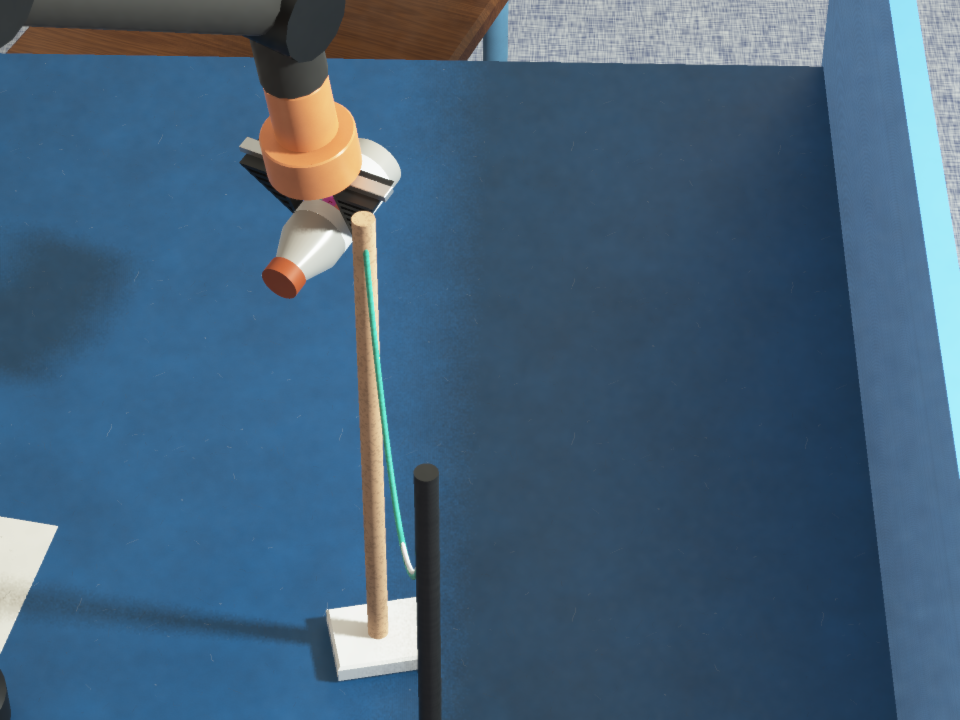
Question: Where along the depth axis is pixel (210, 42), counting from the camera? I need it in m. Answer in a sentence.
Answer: From the lens, pixel (210, 42) is about 2.81 m away.

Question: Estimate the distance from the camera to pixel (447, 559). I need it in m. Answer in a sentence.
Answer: Relative to the camera, pixel (447, 559) sits at a depth of 1.99 m.

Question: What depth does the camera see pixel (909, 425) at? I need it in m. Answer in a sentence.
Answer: Relative to the camera, pixel (909, 425) sits at a depth of 1.85 m.

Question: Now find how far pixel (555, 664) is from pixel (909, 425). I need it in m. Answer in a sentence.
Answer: A string stretched from pixel (909, 425) to pixel (555, 664) would measure 0.30 m.

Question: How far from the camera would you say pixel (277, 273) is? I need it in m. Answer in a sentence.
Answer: The photo places pixel (277, 273) at a depth of 1.96 m.

